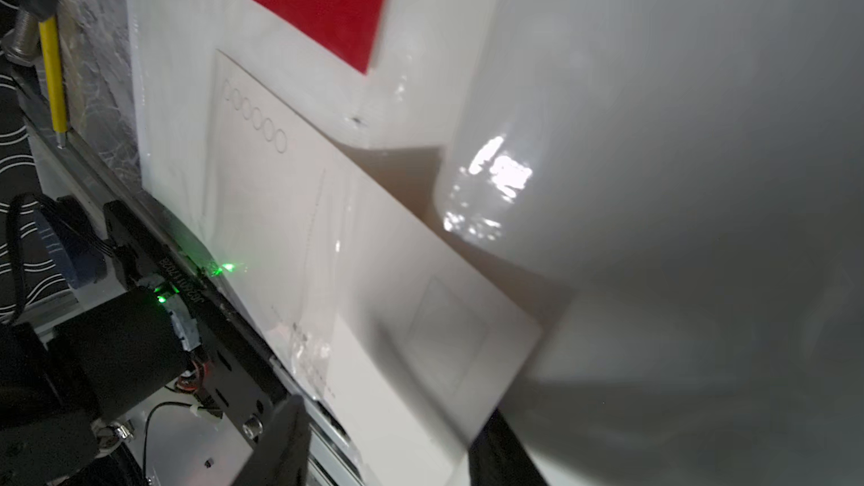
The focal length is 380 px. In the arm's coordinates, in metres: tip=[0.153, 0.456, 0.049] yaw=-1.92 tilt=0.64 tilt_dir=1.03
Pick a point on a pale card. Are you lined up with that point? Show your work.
Pale card: at (273, 199)
Going straight down, the gripper lands at: (439, 361)
Error right in the image ≈ -0.070 m
Error up in the image ≈ 0.033 m
Image right, in the arm's axes = (cos(yaw), sin(yaw)) = (cos(-1.92), sin(-1.92)) = (-0.342, -0.940)
Image up, in the arm's axes = (-sin(yaw), cos(yaw)) = (0.940, -0.342)
Move = error right × image right + error up × image up = -0.070 × (-0.342, -0.940) + 0.033 × (0.940, -0.342) = (0.055, 0.055) m
Target = tip + move = (0.153, 0.456) + (0.055, 0.055) = (0.208, 0.511) m
Distance to move = √(0.055² + 0.055²) = 0.078 m
Lined up (within 0.02 m)? 0.078 ≥ 0.02, so no
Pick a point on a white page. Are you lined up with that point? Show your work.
White page: at (687, 162)
Going straight down, the gripper lands at: (439, 361)
Error right in the image ≈ 0.045 m
Error up in the image ≈ 0.065 m
Image right, in the arm's axes = (cos(yaw), sin(yaw)) = (cos(-1.92), sin(-1.92)) = (-0.342, -0.940)
Image up, in the arm's axes = (-sin(yaw), cos(yaw)) = (0.940, -0.342)
Move = error right × image right + error up × image up = 0.045 × (-0.342, -0.940) + 0.065 × (0.940, -0.342) = (0.046, -0.065) m
Target = tip + move = (0.153, 0.456) + (0.046, -0.065) = (0.199, 0.391) m
Distance to move = √(0.046² + (-0.065)²) = 0.080 m
Lined up (within 0.02 m)? 0.080 ≥ 0.02, so no
